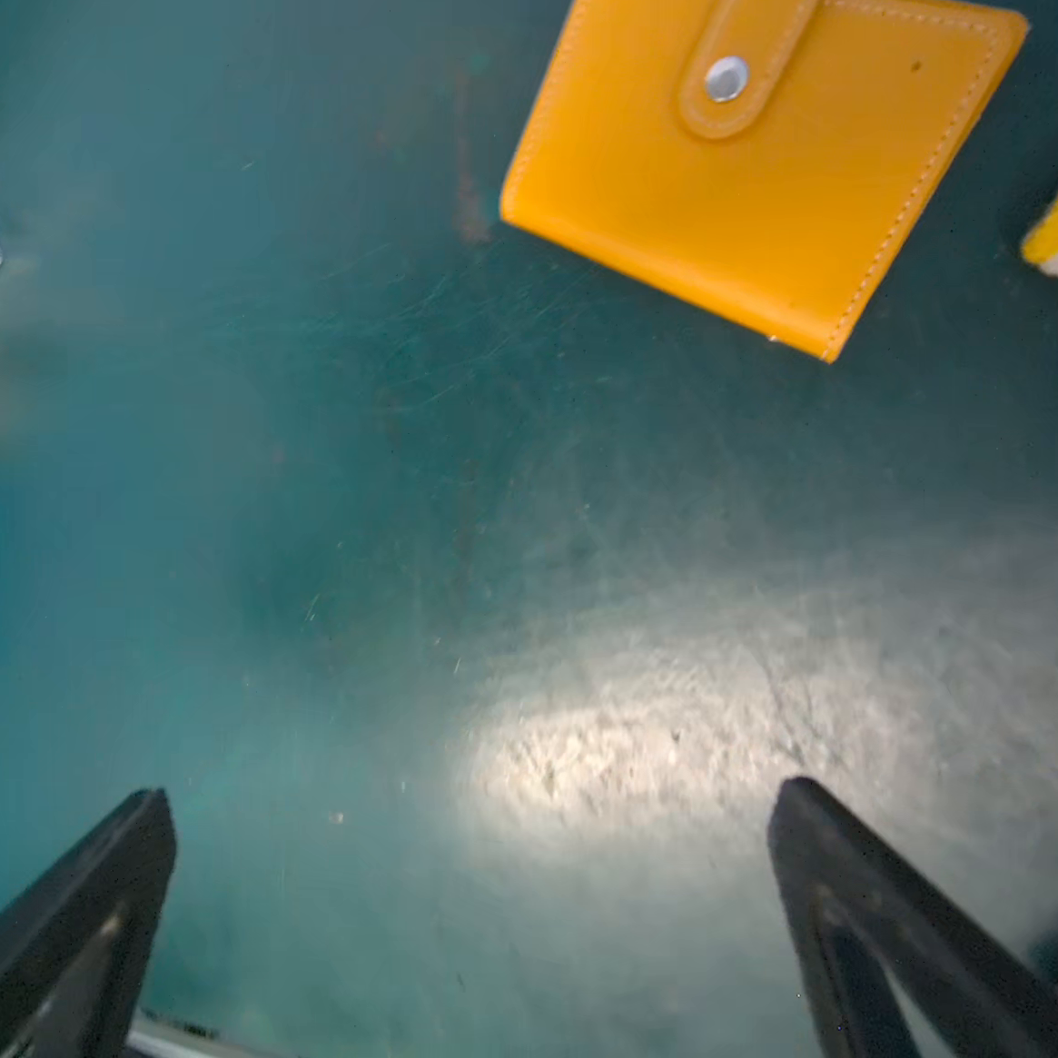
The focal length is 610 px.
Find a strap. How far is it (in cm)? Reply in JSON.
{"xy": [745, 56], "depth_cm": 15.7}
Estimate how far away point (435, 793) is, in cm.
26.1
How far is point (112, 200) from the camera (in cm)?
33.3
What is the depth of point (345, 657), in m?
0.280
